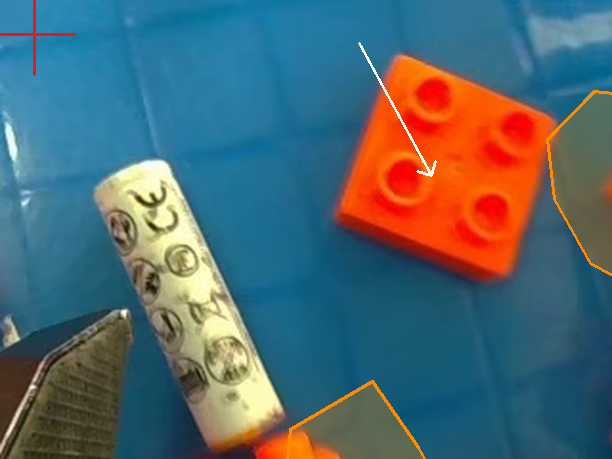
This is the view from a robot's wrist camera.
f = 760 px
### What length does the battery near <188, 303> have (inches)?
2.0 in.

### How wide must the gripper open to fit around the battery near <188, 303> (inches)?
0.5 in.

